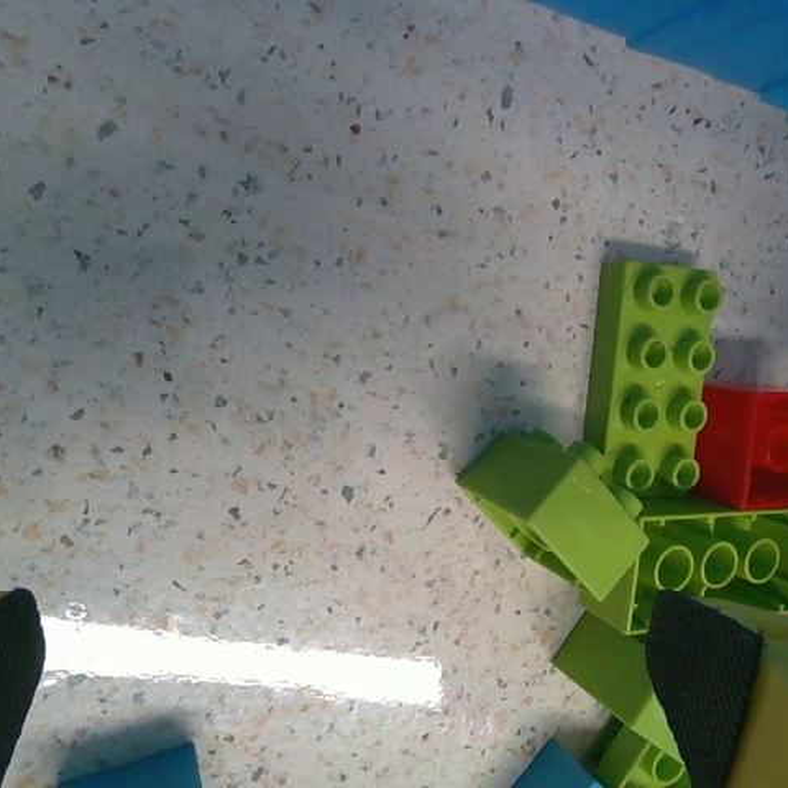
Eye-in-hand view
How should the gripper move sideways to line up with the red lego seen at <765, 442>: to the left or to the right?
Answer:
Right
what move in the camera's directions, left/right, up/down and forward/back, gets the red lego seen at <765, 442> to where the long green brick seen at <710, 550> is?
Answer:
Left by 16mm / down by 29mm / back by 1mm
